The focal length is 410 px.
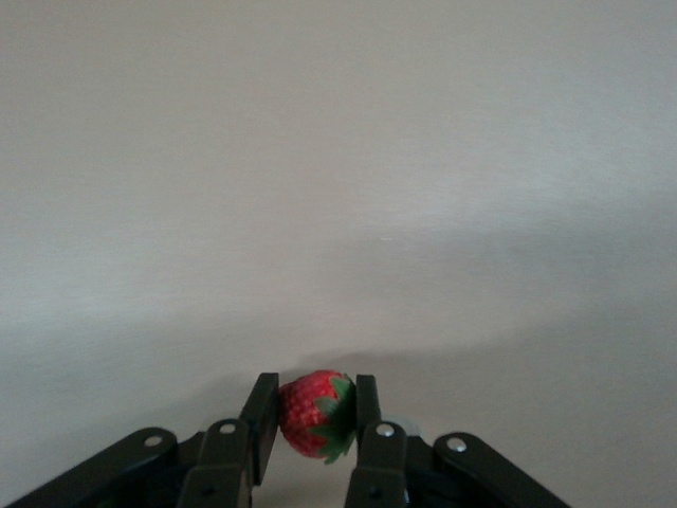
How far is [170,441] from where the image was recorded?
4.30 inches

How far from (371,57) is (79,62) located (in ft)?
0.450

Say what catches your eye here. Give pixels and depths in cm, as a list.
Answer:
- red strawberry (310,412): 14.6 cm

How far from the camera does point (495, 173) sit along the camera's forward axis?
0.200 metres

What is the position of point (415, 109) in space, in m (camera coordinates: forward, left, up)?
(0.199, -0.036, 0.072)

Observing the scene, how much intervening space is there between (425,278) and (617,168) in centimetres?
11.3

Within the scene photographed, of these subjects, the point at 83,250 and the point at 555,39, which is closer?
the point at 83,250

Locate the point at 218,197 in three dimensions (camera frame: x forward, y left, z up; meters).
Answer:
(0.190, 0.057, 0.028)

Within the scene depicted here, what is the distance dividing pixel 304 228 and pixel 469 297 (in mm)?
85

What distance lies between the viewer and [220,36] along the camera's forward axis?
194 millimetres

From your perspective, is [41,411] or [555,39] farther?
[555,39]

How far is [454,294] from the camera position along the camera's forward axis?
19.6 centimetres

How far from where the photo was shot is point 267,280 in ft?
0.624

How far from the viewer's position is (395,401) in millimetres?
191

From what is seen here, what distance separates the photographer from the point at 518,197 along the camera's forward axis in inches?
7.88

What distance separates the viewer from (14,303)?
0.599 ft
